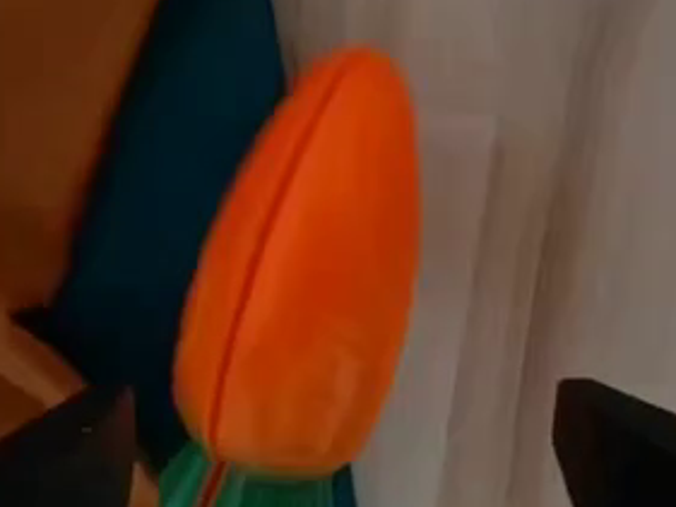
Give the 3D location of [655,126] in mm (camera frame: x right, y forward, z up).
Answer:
(62, 158, 25)

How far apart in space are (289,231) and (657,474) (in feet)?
0.205

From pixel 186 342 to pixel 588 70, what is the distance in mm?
92

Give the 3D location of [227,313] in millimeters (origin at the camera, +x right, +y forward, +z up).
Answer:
(-18, 124, -10)

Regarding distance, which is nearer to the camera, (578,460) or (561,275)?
(578,460)

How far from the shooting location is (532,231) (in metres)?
0.161

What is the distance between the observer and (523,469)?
17.3cm

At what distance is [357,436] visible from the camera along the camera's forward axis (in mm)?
131

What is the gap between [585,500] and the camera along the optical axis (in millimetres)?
100

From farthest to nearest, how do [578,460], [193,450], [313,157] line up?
[193,450] > [313,157] > [578,460]

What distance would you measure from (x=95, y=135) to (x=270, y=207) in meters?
0.039

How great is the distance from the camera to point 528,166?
158 millimetres

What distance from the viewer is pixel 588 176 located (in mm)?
159

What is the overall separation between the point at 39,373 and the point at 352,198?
64mm

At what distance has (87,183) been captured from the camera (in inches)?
5.63

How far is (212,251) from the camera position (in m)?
0.130

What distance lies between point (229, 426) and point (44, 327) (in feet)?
0.150

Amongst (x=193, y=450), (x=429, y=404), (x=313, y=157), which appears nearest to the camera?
(x=313, y=157)

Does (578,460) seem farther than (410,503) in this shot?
No

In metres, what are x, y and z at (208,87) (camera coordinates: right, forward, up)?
(-0.024, 0.145, 0.031)

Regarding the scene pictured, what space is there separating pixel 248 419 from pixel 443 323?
2.15 inches

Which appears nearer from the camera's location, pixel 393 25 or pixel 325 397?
pixel 325 397

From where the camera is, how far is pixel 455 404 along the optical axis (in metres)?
0.168
